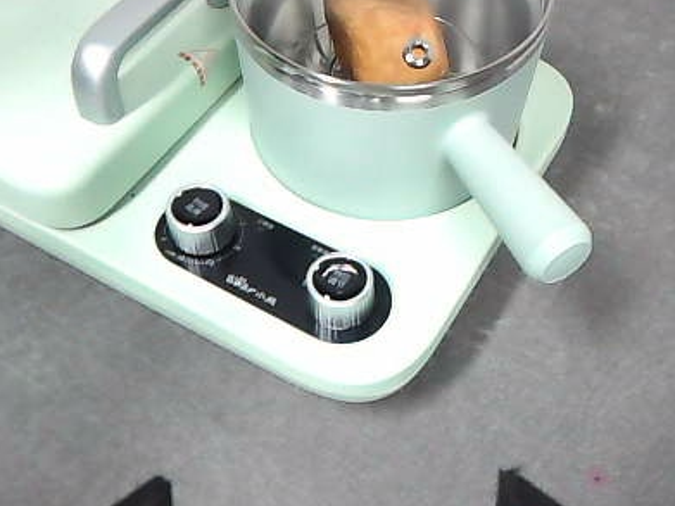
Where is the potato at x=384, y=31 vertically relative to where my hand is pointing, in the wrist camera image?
Roughly 0.063 m up.

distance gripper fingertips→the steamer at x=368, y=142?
approx 0.267 m

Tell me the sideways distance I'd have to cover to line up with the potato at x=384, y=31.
0.025 m to the right, approximately.

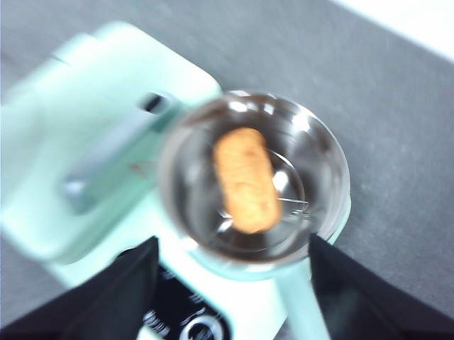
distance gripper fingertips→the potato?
approx 0.131 m

